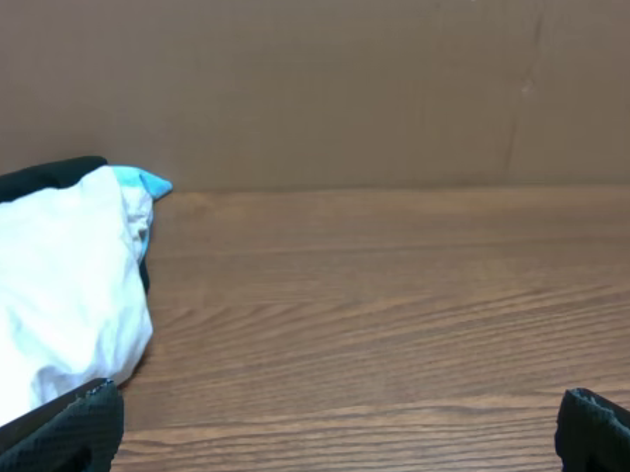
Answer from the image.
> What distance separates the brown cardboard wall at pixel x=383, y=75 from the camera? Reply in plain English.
I'd estimate 22.5in.
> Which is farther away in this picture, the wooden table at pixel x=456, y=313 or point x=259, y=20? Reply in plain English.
Point x=259, y=20, I'd say.
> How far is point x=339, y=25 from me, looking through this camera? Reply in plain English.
Looks like 21.2in.
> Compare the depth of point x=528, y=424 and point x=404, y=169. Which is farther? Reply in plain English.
It's point x=404, y=169.
